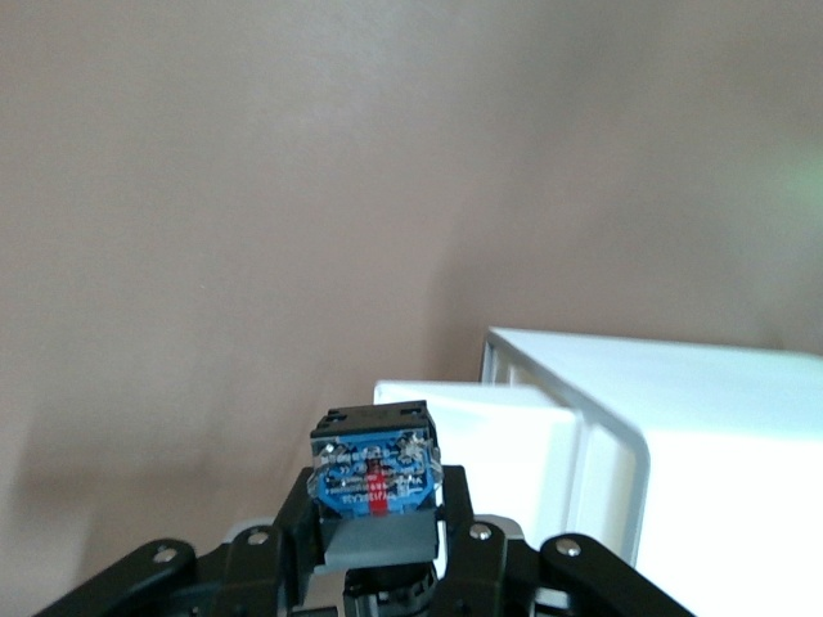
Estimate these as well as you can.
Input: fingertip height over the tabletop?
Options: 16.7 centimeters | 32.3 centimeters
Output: 32.3 centimeters
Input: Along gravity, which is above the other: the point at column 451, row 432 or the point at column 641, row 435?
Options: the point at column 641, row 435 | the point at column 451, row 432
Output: the point at column 641, row 435
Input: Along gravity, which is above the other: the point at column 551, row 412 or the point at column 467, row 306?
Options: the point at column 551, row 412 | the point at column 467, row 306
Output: the point at column 551, row 412
